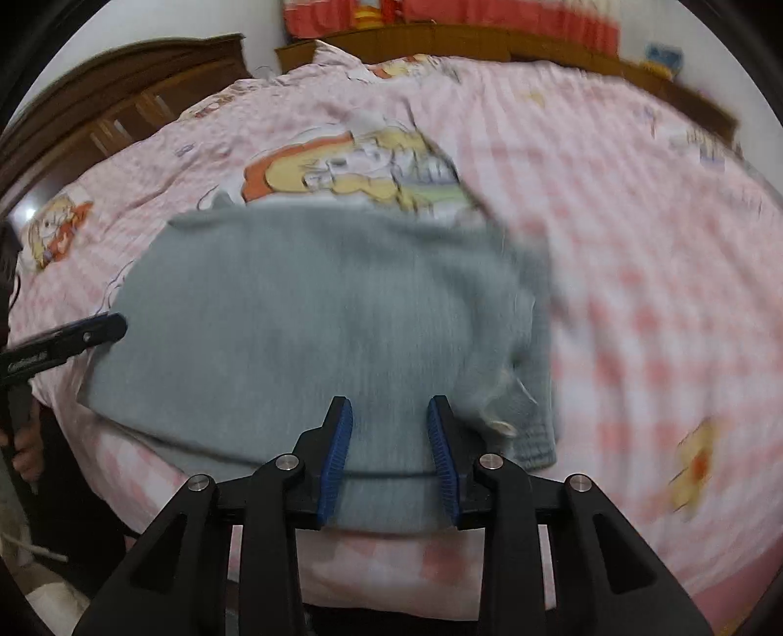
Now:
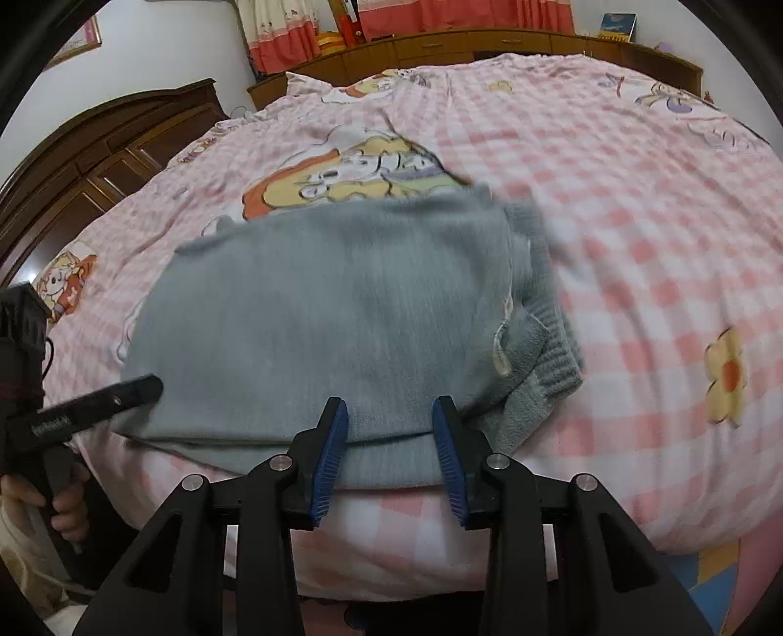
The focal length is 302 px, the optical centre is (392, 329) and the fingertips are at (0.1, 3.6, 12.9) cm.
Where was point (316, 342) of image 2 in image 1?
[294, 363]
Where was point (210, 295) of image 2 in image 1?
[194, 286]
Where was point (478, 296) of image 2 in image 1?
[470, 348]
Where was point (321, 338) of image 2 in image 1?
[300, 360]
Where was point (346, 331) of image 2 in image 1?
[327, 357]
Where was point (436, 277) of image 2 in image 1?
[430, 318]
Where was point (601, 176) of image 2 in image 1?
[620, 224]
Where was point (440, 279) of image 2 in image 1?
[434, 321]
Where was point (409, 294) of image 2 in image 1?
[399, 330]
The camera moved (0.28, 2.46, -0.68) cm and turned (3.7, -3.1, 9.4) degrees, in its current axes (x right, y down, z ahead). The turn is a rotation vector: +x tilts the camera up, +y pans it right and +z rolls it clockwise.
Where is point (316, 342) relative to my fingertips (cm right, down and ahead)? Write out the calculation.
Same point in image 1: (294, 363)
Lens distortion: small
Corrected for the turn = (294, 363) rotated by (-3.7, 3.1, -9.4) degrees = (319, 396)
Parallax in y = 396 − 342 = 54 px
Pixels from centre = 396 − 329 = 67 px
Depth = (focal length × move down − pixels from centre × move ahead) ÷ parallax = (302 × 2.46 − 67 × (-0.68)) ÷ 54 = (742.92 − (-45.56)) ÷ 54 = 788.48 ÷ 54 = 14.6 cm
Right of the camera = (x − centre x) × depth ÷ focal length = (316 − 392) × 14.6 ÷ 302 = -3.7 cm
Down from the camera = (y − centre y) × depth ÷ focal length = (342 − 329) × 14.6 ÷ 302 = 0.6 cm
Offset = (right, down, depth) − fingertips = (-3.7, 0.6, 14.6) − (0.1, 3.6, 12.9) = (-3.8, -3.0, 1.7) cm
Is that point where the fingertips would close? no
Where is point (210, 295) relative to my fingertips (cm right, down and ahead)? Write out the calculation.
Same point in image 1: (194, 286)
Lens distortion: too large to triangulate
Depth by eye ≈ 17.9 cm
Right of the camera ≈ -12.4 cm
Down from the camera ≈ -2.3 cm
Offset = (right, down, depth) − fingertips = (-12.4, -2.3, 17.9) − (0.1, 3.6, 12.9) = (-12.5, -5.9, 5.0) cm
Is that point where the fingertips would close? no
